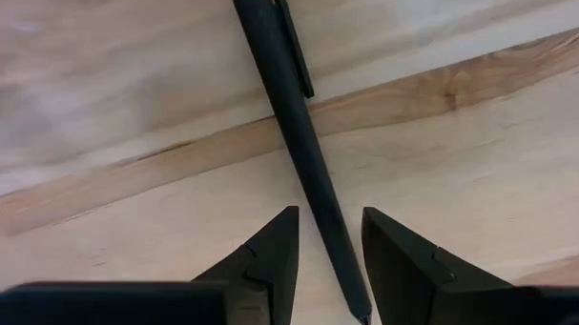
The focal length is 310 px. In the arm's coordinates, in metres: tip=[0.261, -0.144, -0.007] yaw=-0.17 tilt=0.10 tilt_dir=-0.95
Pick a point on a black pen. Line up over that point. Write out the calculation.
Black pen: pixel (265, 19)
Where the gripper would land: (334, 218)
Offset right in the picture ~ -0.021 m
Offset up in the picture ~ 0.064 m
Picture right, in the arm's axes = (cos(yaw), sin(yaw)) = (cos(-0.17), sin(-0.17)) = (0.986, -0.169)
Picture up, in the arm's axes = (-sin(yaw), cos(yaw)) = (0.169, 0.986)
Move = offset right * picture right + offset up * picture up = -0.021 * (0.986, -0.169) + 0.064 * (0.169, 0.986) = (-0.010, 0.067) m
Target = tip + move = (0.261, -0.144) + (-0.010, 0.067) = (0.251, -0.077) m
Length of the move = sqrt((-0.010)**2 + 0.067**2) = 0.068 m
Lined up already (within 0.02 m)? 0.068 >= 0.02, so no
